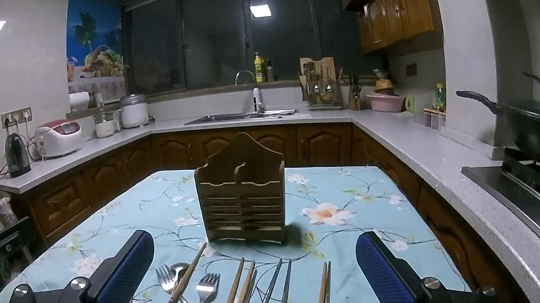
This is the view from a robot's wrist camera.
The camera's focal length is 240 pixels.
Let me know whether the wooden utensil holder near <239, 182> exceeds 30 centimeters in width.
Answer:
nope
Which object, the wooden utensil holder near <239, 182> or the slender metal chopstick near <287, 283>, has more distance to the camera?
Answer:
wooden utensil holder
